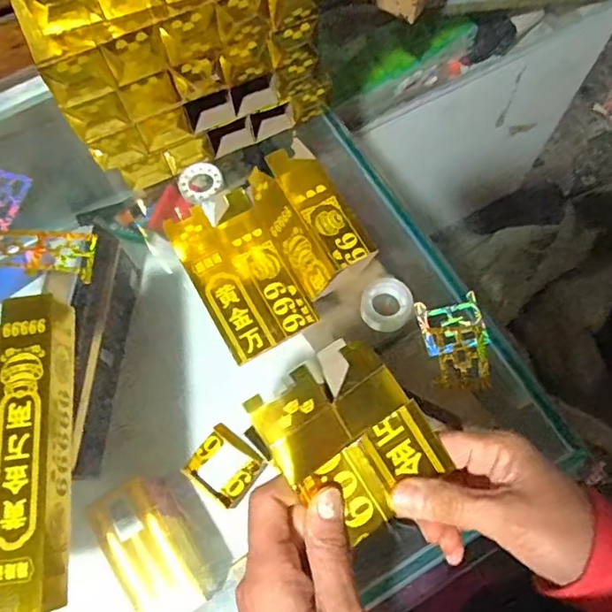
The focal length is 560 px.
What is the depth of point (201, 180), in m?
0.521
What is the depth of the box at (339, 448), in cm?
30.4
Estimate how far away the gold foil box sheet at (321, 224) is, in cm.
48.9
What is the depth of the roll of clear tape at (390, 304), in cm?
47.9
